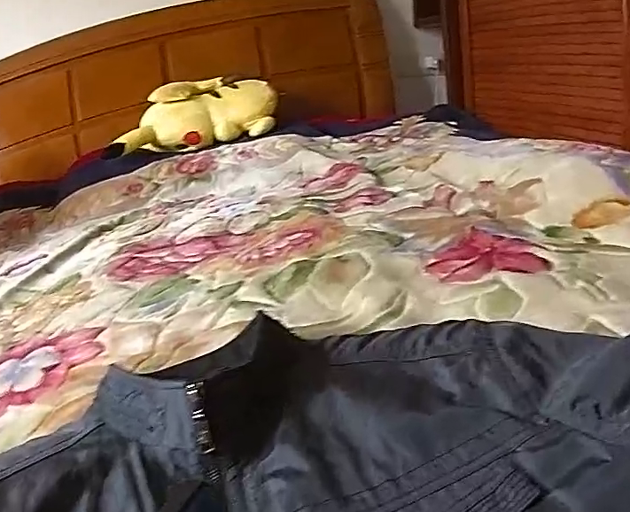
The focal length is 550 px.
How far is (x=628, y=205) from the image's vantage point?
22.54 inches

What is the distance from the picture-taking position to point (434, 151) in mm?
1096

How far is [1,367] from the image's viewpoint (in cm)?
53.6

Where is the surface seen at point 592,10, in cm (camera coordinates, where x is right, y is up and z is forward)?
(51.9, 52.2, 92.6)

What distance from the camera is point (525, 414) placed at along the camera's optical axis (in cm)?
29.5

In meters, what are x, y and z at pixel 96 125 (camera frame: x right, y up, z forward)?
(-0.679, 0.405, 1.545)

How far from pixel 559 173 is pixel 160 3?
1.44m

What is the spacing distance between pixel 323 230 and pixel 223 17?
1166mm

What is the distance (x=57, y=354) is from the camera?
534 mm

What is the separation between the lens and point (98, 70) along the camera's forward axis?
153.2 cm

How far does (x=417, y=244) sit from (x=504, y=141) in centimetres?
41.4

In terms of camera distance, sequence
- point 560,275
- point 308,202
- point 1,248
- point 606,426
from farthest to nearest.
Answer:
point 1,248 > point 308,202 > point 560,275 > point 606,426

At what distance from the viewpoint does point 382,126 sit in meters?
1.55

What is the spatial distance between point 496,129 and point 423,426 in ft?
4.06

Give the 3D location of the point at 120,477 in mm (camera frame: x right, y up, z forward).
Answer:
(-131, -132, 314)

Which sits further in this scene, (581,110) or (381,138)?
(381,138)

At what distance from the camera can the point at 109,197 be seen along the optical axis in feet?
4.08

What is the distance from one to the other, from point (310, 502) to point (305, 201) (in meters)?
0.70

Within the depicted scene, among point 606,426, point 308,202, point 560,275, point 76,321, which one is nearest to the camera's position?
point 606,426

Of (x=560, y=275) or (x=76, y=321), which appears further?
(x=76, y=321)

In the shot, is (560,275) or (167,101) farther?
(167,101)

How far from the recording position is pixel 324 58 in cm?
169.2

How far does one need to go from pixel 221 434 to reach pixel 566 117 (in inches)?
41.70
